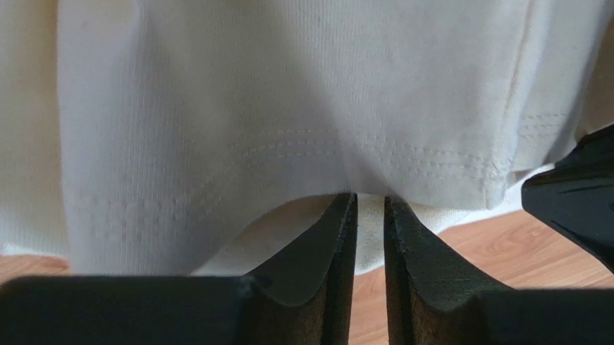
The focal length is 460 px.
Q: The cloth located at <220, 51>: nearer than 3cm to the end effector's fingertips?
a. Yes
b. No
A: b. No
